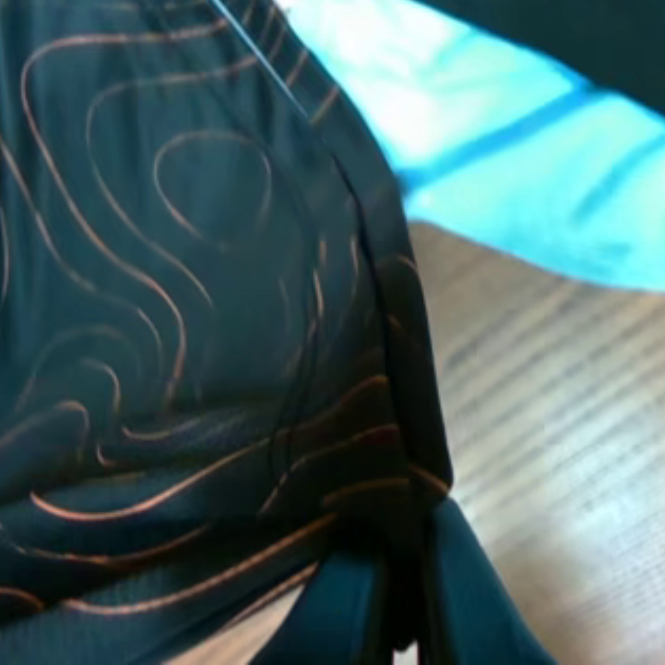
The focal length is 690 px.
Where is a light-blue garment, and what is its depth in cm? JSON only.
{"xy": [538, 164], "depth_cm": 24.2}
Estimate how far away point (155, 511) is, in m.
0.263
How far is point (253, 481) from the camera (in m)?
0.260
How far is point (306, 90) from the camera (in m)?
0.236
